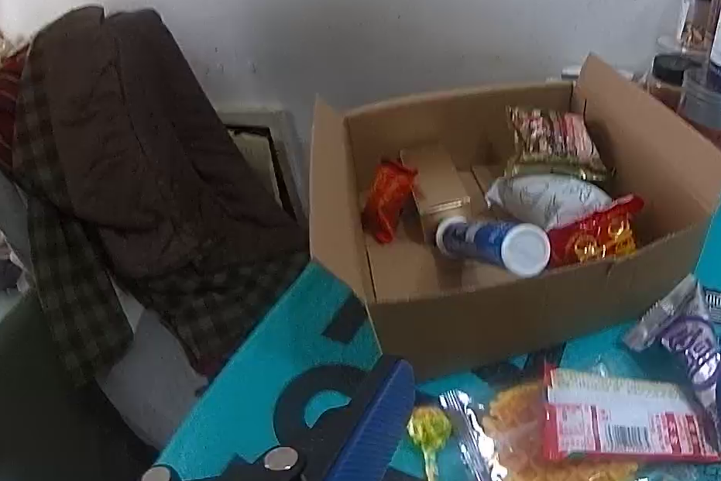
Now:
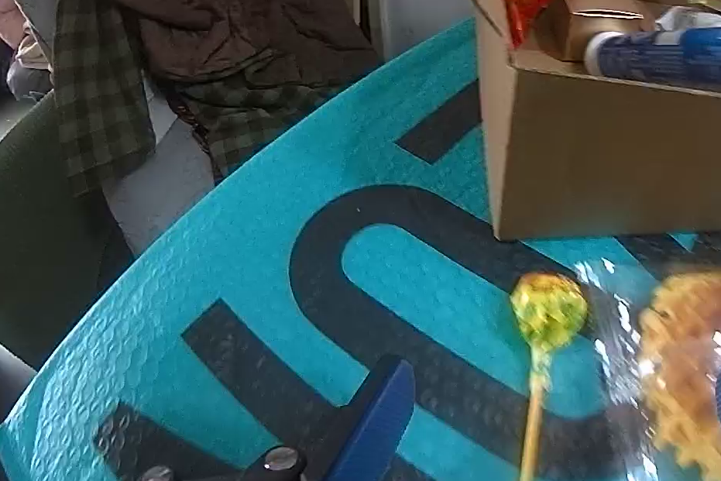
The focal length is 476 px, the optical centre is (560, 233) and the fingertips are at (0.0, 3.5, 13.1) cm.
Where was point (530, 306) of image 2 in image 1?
[414, 427]
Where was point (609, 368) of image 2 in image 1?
[468, 455]
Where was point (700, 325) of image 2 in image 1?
[515, 420]
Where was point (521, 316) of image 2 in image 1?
[412, 434]
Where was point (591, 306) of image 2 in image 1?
[452, 420]
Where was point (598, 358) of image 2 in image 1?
[462, 450]
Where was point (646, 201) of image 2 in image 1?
[484, 347]
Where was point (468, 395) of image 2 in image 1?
out of view
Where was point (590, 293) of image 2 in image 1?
[450, 413]
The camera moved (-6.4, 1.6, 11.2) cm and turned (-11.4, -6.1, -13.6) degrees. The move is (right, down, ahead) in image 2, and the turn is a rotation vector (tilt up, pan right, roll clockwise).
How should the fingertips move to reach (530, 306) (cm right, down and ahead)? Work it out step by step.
In image 1: (414, 427)
Lens distortion: too large to triangulate
Depth: about 16.4 cm
Right of the camera = (x - centre x) * depth / focal length = (530 - 560) * 16.4 / 476 = -1.0 cm
Down from the camera = (y - centre y) * depth / focal length = (306 - 233) * 16.4 / 476 = 2.5 cm
From the fingertips = (right, down, depth) - fingertips = (-1.0, 2.5, 16.4) - (0.0, 3.5, 13.1) = (-1.0, -1.0, 3.3) cm
Would the fingertips close on that exact spot? no
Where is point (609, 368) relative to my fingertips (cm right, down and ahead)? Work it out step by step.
In image 1: (468, 455)
Lens distortion: too large to triangulate
Depth: about 16.1 cm
Right of the camera = (x - centre x) * depth / focal length = (609 - 560) * 16.1 / 476 = 1.7 cm
Down from the camera = (y - centre y) * depth / focal length = (368 - 233) * 16.1 / 476 = 4.6 cm
From the fingertips = (right, down, depth) - fingertips = (1.7, 4.6, 16.1) - (0.0, 3.5, 13.1) = (1.7, 1.1, 3.0) cm
Would the fingertips close on that exact spot? no
